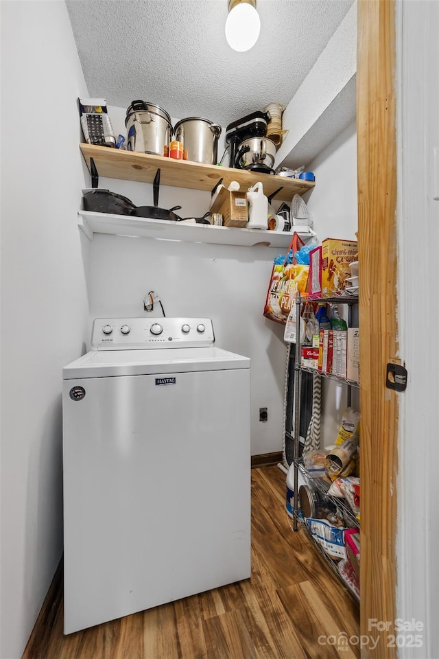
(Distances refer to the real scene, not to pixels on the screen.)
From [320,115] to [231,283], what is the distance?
1.06 metres

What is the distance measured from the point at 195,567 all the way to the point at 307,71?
8.05 feet

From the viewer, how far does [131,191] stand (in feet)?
5.88

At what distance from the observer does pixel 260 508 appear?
1.51 metres

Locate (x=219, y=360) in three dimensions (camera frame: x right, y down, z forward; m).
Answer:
(0.00, 0.12, 1.02)

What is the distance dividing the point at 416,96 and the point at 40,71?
3.67ft

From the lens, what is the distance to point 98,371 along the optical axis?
2.92ft

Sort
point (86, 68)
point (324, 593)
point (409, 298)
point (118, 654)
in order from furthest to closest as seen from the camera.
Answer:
point (86, 68)
point (324, 593)
point (118, 654)
point (409, 298)

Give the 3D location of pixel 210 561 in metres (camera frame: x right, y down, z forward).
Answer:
(-0.03, 0.87, 1.00)

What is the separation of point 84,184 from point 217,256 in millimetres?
907

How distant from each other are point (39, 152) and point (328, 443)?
1.93 meters

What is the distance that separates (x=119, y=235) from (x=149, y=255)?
0.22 meters

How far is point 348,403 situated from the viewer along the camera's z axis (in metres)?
1.41

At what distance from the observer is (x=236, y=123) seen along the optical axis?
1790 millimetres

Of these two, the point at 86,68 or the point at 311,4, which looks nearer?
the point at 311,4

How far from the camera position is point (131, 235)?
1.75m

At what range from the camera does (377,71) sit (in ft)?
2.31

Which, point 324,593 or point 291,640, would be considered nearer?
point 291,640

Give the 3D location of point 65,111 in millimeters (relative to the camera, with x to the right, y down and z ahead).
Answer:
(-665, -941, 1157)

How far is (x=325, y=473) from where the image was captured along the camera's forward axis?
126cm

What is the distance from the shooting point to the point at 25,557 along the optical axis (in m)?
0.78

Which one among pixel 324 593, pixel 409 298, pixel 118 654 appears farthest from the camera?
pixel 324 593
